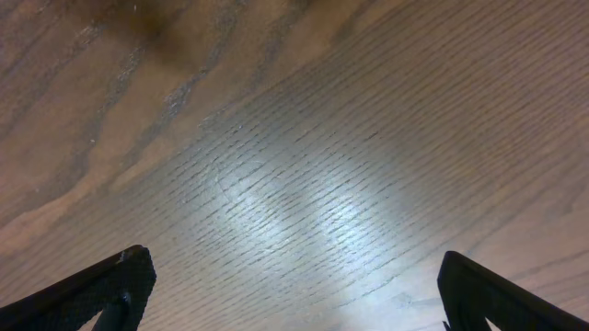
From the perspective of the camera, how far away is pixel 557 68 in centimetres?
15.8

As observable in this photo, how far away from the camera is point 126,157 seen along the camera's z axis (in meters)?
0.159

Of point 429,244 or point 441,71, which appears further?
point 429,244

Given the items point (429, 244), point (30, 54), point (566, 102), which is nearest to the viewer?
point (30, 54)

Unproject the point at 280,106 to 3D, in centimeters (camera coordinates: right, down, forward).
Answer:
(-0.6, -3.0, 15.4)

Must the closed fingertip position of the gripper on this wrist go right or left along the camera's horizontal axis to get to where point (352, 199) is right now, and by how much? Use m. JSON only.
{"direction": "right", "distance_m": 0.037}

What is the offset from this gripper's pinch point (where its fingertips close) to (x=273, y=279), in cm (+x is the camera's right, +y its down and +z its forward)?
(-1.2, 4.6, 11.3)

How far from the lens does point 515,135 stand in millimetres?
174

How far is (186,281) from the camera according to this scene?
201 millimetres

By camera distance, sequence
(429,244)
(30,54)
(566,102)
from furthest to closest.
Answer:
(429,244)
(566,102)
(30,54)

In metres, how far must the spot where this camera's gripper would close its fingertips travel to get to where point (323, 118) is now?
0.089

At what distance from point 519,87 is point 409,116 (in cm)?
6.2

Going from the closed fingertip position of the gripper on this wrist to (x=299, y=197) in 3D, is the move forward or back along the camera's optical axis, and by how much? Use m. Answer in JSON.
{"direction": "forward", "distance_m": 0.084}

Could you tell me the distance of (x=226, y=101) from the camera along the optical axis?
15.1 cm

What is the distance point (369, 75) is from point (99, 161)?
0.489 ft

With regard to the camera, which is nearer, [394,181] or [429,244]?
[394,181]

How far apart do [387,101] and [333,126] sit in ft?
0.103

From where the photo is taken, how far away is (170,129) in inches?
6.09

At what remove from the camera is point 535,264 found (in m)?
0.225

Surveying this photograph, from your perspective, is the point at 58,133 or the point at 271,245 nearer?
the point at 58,133

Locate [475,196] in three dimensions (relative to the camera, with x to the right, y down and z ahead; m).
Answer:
(0.118, 0.021, 0.191)

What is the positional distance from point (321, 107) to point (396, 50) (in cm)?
4.6

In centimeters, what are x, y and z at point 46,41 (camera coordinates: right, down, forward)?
(-11.0, -5.5, 13.2)

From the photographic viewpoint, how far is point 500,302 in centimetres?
6.7

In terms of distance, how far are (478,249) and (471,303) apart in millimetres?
162

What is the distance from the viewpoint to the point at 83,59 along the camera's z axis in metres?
0.137

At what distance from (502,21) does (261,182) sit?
0.147m
